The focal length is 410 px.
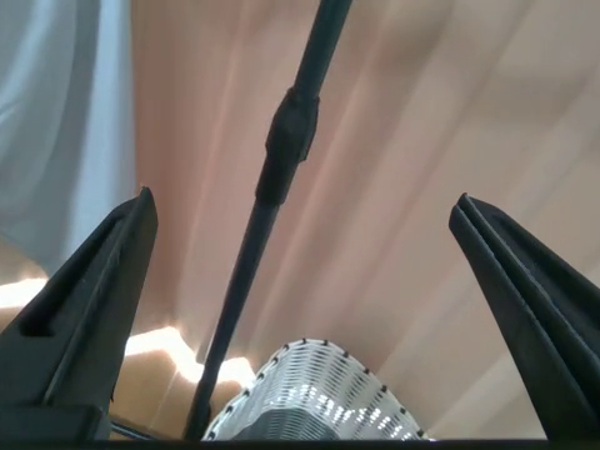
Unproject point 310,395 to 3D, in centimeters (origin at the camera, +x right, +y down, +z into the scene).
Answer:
(1.3, 22.1, 52.6)

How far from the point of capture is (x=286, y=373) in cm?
52.4

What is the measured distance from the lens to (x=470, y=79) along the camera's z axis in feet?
1.580

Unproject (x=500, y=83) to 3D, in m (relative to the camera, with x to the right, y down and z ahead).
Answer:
(0.232, -0.164, 0.480)

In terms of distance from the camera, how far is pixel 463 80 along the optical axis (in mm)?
482

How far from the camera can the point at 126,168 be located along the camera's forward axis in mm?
589

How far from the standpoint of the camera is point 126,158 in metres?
0.579

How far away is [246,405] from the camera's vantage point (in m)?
0.470

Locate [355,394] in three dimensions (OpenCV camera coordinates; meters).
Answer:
(0.066, 0.201, 0.483)

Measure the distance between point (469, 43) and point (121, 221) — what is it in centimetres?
46.1

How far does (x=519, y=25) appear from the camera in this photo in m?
0.442

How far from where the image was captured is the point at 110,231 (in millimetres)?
115

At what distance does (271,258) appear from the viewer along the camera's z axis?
68.7 centimetres
